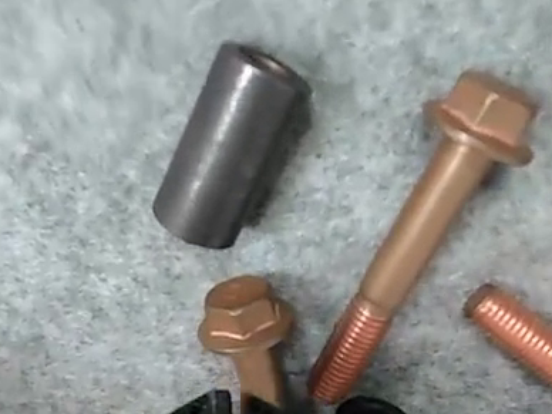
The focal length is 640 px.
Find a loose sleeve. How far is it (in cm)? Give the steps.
Location: (232, 144)
Endpoints: (194, 244), (274, 58)
Apparent size = √((274 − 194)² + (244 − 58)²) = 202 px
Physical size ≈ 3.6 cm
Depth = focal length × physical size / apparent size = 640 × 3.6 / 202 = 11.4 cm
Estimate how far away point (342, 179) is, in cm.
12.7
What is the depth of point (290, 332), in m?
0.146
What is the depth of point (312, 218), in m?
0.131
